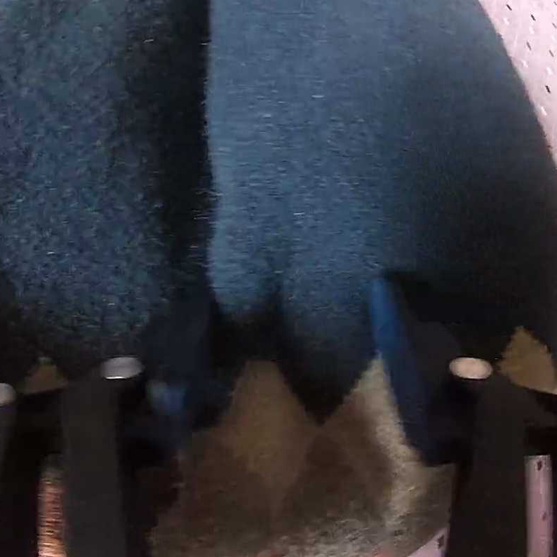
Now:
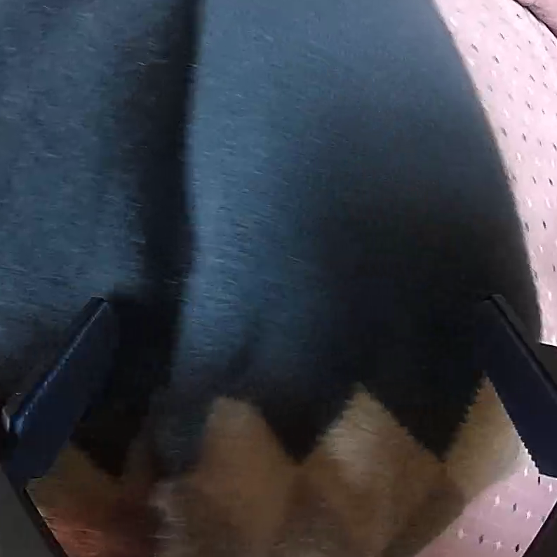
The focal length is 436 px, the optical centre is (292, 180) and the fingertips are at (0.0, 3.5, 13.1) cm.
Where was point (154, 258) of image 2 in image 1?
[169, 221]
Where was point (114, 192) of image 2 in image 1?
[130, 160]
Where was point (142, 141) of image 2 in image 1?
[156, 111]
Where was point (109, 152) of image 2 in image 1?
[123, 122]
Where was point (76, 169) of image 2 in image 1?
[90, 139]
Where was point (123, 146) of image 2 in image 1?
[136, 117]
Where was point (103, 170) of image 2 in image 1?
[117, 139]
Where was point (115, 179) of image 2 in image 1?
[130, 148]
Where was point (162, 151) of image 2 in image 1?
[176, 121]
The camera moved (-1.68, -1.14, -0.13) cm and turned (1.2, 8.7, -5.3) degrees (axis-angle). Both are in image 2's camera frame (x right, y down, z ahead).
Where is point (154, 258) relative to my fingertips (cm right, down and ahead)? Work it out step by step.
In image 1: (169, 221)
Lens distortion: small
Corrected for the turn = (169, 221) rotated by (-1.2, -8.7, 5.3) degrees = (89, 217)
Parallax in x = 89 - 154 = -65 px
Pixels from centre = 89 - 292 = -203 px
Depth = (focal length * move right - pixels from centre * move ahead) / parallax = (436 * (-1.68) - (-203) * (-0.13)) / (-65) = (-732.48 - 26.39) / (-65) = -758.87 / (-65) = 11.7 cm
Right of the camera ~ -3.9 cm
Down from the camera ~ 2.2 cm
Offset = (right, down, depth) - fingertips = (-3.9, 2.2, 11.7) - (0.0, 3.5, 13.1) = (-3.9, -1.3, -1.4) cm
Is that point where the fingertips would close? maybe
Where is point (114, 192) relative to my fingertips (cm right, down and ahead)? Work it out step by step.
In image 1: (130, 160)
Lens distortion: small
Corrected for the turn = (130, 160) rotated by (-1.2, -8.7, 5.3) degrees = (52, 149)
Parallax in x = 52 - 114 = -62 px
Pixels from centre = 52 - 292 = -240 px
Depth = (focal length * move right - pixels from centre * move ahead) / parallax = (436 * (-1.68) - (-240) * (-0.13)) / (-62) = (-732.48 - 31.2) / (-62) = -763.68 / (-62) = 12.3 cm
Right of the camera ~ -5.3 cm
Down from the camera ~ 0.4 cm
Offset = (right, down, depth) - fingertips = (-5.3, 0.4, 12.3) - (0.0, 3.5, 13.1) = (-5.3, -3.1, -0.8) cm
Is that point where the fingertips would close? no
